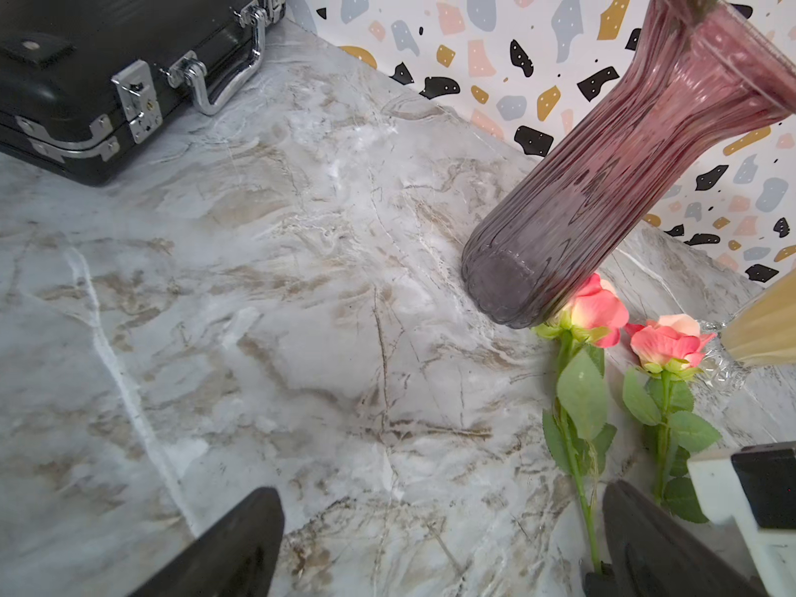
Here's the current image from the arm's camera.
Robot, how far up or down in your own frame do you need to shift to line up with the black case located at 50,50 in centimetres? Offset is 12.3 centimeters up.
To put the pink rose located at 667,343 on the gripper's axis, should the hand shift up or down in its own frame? In gripper coordinates, pointing straight at the pink rose located at 667,343 requires the gripper to move down.
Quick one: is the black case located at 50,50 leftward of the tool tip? yes
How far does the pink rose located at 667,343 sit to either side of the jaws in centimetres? For the pink rose located at 667,343: 21.5 centimeters to the right.
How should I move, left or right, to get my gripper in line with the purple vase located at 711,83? I'm going with right.
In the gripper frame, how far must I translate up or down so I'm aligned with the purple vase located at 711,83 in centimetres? Moving 10.6 centimeters up aligns it.
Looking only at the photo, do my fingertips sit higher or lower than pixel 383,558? The fingertips are higher in the photo.
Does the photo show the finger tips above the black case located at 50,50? No.
